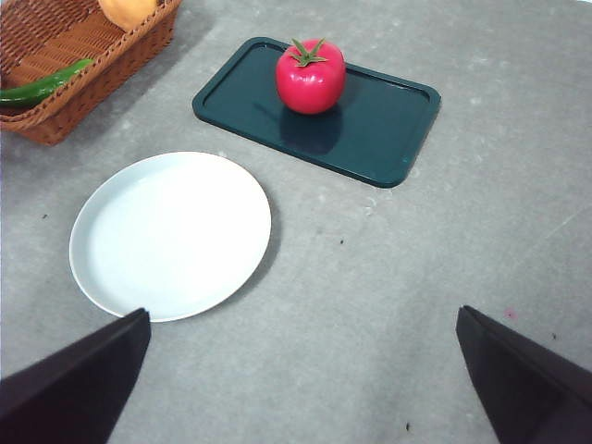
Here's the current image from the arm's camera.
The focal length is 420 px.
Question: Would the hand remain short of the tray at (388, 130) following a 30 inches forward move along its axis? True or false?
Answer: false

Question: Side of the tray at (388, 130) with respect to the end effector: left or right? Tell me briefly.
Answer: Should be right.

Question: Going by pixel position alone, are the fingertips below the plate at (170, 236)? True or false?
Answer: True.

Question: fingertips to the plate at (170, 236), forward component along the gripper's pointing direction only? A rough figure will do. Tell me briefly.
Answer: 10 inches or so.

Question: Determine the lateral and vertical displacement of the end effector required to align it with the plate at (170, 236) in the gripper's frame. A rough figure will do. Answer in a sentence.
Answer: Go 5 inches left and 3 inches down.

